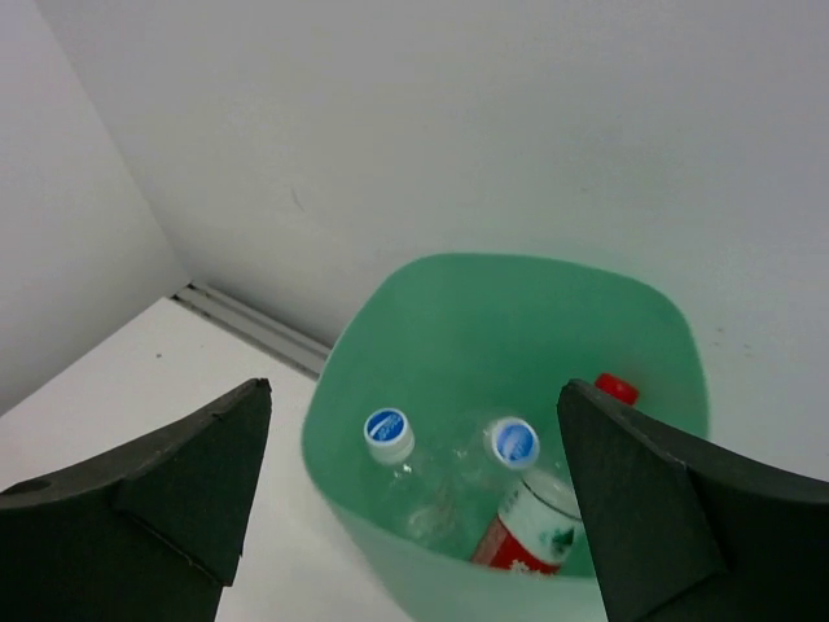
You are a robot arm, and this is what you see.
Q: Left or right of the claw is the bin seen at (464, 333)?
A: Right.
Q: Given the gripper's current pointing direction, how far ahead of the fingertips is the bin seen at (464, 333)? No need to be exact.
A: Approximately 0.18 m.
